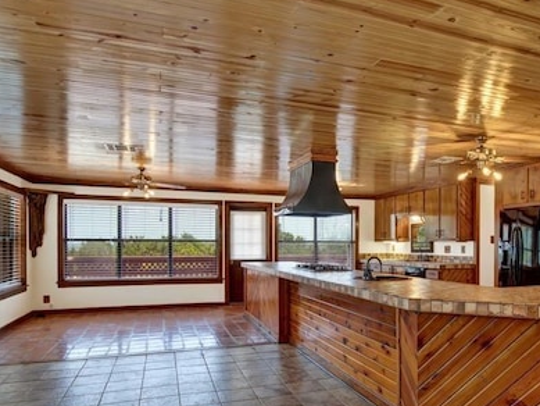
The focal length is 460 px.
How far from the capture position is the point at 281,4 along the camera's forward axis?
2.15 metres

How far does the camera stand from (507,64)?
265 cm

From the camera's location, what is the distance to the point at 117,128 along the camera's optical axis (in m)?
4.50

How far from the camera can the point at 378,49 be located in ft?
8.43

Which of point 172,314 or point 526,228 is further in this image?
point 172,314

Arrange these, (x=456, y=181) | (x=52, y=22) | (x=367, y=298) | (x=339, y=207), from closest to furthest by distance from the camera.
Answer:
(x=52, y=22) → (x=367, y=298) → (x=339, y=207) → (x=456, y=181)

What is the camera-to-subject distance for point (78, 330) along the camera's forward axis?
6682 mm

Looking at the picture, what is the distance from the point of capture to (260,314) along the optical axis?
672cm

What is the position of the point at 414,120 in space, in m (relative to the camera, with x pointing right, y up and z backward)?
(1.26, 0.71, -3.91)

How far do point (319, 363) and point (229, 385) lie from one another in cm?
102

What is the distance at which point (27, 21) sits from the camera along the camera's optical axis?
2463 millimetres

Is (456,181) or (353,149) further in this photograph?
(456,181)

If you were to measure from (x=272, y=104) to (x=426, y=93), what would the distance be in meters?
1.16

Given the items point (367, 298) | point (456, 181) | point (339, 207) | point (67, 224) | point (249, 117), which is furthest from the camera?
point (67, 224)

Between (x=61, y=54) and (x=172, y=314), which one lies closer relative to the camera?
(x=61, y=54)

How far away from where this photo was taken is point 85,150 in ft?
18.3

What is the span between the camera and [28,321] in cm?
745

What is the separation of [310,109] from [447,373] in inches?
87.0

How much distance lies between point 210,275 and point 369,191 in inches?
136

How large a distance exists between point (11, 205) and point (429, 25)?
6947 mm

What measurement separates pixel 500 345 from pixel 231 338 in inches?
156

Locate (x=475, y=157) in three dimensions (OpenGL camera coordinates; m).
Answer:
(1.91, 0.42, -4.10)

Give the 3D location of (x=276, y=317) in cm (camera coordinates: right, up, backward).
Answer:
(10, -143, -572)
